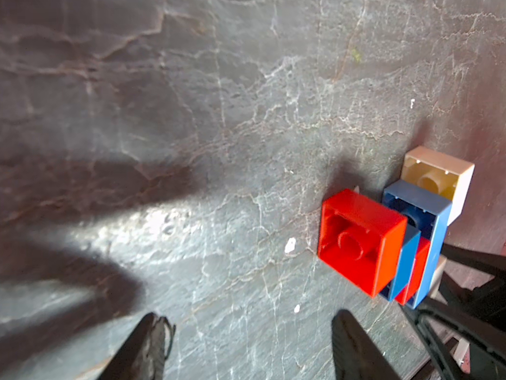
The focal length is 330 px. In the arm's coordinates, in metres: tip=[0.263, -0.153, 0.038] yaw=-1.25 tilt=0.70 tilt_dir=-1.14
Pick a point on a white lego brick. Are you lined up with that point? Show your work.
White lego brick: pixel (437, 171)
Going straight down, the gripper lands at: (196, 272)
Error right in the picture ≈ 0.149 m
Error up in the picture ≈ -0.005 m (measured in the arm's xy plane; from this camera angle, the point appears above the landing spot)
Picture right, in the arm's axes = (cos(yaw), sin(yaw)) = (cos(-1.25), sin(-1.25)) = (0.315, -0.949)
Picture up, in the arm's axes = (-sin(yaw), cos(yaw)) = (0.949, 0.315)
Move = error right × picture right + error up × picture up = 0.149 × (0.315, -0.949) + (-0.005) × (0.949, 0.315) = (0.042, -0.143) m
Goal = tip + move = (0.263, -0.153) + (0.042, -0.143) = (0.305, -0.296) m
Distance to move = √(0.042² + (-0.143)²) = 0.149 m
Lined up (within 0.02 m)? 0.149 ≥ 0.02, so no
